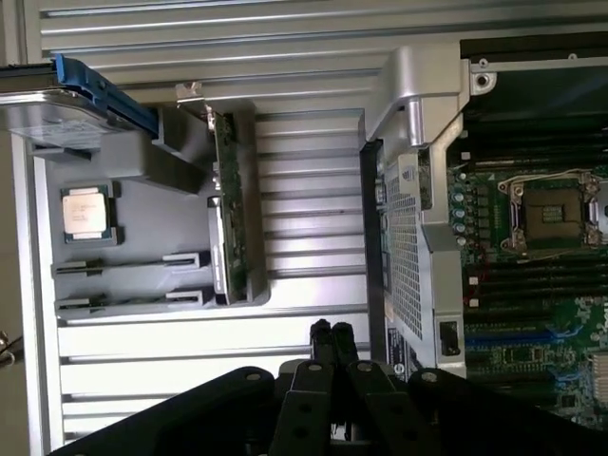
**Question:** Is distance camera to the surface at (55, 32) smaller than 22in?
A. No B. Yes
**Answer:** B. Yes

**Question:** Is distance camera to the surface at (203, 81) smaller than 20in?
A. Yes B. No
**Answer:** A. Yes

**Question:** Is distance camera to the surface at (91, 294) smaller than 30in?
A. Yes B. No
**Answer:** A. Yes

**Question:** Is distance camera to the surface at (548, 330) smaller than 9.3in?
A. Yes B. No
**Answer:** B. No

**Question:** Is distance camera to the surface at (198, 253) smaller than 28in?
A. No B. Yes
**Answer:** B. Yes

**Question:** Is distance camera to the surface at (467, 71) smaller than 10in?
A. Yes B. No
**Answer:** A. Yes

